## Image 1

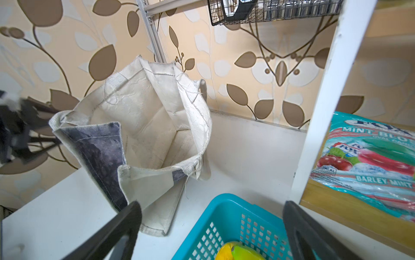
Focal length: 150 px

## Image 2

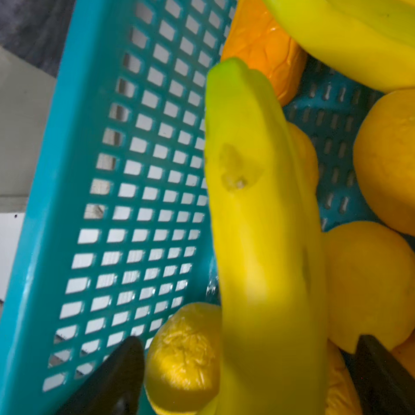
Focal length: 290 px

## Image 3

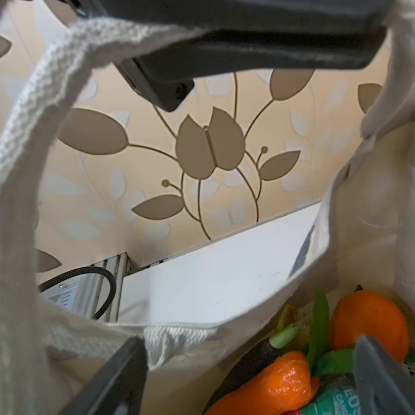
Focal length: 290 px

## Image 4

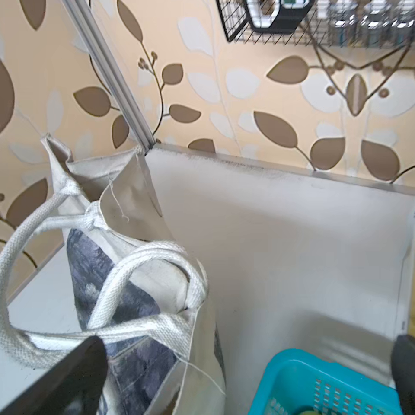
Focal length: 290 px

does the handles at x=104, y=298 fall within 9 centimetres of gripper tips no
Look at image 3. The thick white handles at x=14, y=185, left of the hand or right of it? left
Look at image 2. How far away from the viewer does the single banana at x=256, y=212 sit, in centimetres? 7.6 centimetres
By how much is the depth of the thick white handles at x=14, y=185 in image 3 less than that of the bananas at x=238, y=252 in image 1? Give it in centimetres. 13.3 centimetres
